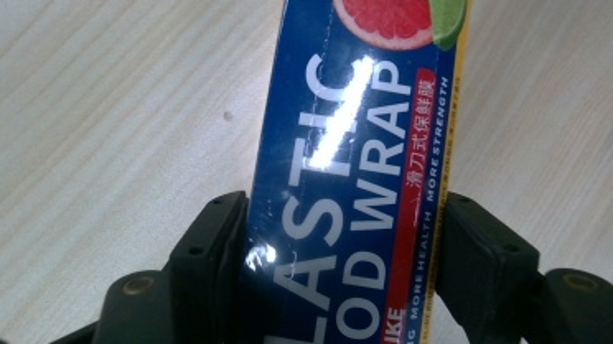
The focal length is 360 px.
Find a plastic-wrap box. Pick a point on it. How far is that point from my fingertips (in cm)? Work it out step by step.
Where the fingertips would meet: at (333, 218), depth ≈ 11.4 cm
Plastic-wrap box: at (335, 292), depth ≈ 7.7 cm
Forward = object depth - fingertip depth = 7.7 - 11.4 = -3.7 cm
Right of the fingertips ≈ -0.3 cm
Down from the fingertips ≈ 1.4 cm
Straight-line distance = √(forward² + right² + down²) = √((-3.7)² + (-0.3)² + 1.4²) = 4.0 cm
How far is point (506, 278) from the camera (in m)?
0.066
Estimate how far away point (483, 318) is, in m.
0.069
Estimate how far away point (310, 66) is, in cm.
7.9
